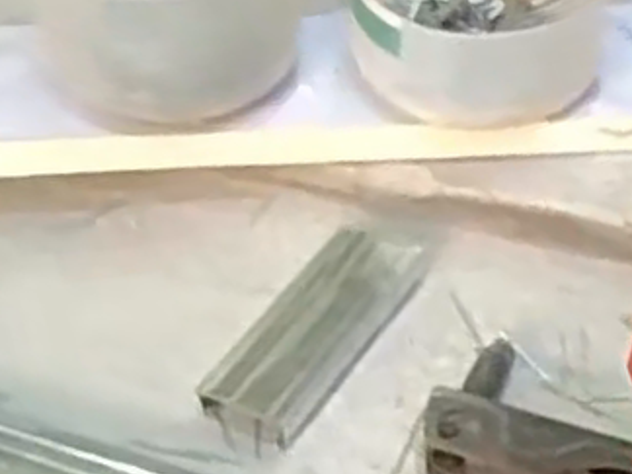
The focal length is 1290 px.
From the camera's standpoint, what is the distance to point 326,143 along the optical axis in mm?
712

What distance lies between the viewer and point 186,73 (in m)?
0.666

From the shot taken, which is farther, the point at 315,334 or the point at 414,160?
the point at 414,160

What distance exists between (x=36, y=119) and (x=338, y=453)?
24.6 cm

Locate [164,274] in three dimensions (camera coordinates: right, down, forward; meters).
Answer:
(-0.082, 0.020, 0.705)

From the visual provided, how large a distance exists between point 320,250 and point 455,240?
0.073m

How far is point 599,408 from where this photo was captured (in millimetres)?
641

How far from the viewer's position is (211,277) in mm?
704

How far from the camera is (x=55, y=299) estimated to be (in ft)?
2.266

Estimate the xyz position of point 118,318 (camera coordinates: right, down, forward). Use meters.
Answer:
(-0.104, 0.043, 0.685)

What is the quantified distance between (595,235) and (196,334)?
0.730 ft

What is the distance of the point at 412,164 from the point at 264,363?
151 millimetres

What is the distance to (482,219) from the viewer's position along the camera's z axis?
70.1 centimetres

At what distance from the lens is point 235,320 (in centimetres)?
68.3

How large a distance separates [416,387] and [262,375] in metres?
0.077

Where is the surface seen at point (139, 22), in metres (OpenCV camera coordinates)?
(-0.088, -0.107, 0.639)

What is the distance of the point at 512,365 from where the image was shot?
2.109ft

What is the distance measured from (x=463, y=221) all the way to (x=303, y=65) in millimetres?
135

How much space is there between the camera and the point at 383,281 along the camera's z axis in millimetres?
676
